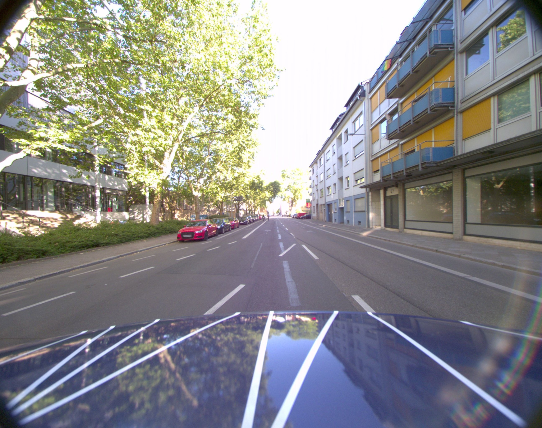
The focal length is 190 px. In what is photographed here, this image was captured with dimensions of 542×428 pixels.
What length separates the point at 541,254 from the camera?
6242 mm

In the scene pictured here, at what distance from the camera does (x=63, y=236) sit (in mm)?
8892

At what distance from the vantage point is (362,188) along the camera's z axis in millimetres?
16741

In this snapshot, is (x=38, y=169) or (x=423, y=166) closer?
(x=423, y=166)

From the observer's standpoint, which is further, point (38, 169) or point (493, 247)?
point (38, 169)

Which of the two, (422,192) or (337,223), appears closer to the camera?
(422,192)

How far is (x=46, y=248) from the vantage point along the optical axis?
7.70 meters

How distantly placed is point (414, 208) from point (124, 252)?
57.0 feet

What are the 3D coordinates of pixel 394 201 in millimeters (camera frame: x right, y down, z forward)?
(8927, -1063, 13848)

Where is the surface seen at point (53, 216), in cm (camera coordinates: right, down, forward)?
(-1660, 6, 1448)

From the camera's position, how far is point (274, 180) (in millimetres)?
53764

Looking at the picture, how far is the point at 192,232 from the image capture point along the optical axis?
11929 mm

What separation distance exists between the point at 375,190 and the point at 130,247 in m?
18.2

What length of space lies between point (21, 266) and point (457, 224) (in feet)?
57.7

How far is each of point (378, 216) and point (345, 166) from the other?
28.0ft

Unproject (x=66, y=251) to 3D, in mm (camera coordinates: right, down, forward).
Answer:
(-8735, 1511, 8086)

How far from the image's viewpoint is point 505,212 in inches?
500

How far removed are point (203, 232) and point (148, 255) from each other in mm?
3702

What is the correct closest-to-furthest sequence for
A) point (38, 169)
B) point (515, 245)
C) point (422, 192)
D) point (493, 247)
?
1. point (515, 245)
2. point (493, 247)
3. point (422, 192)
4. point (38, 169)

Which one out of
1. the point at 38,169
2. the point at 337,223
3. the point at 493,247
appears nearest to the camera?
the point at 493,247

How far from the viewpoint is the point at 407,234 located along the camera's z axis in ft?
41.1

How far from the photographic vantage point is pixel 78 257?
8.26 meters

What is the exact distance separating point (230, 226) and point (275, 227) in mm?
6032
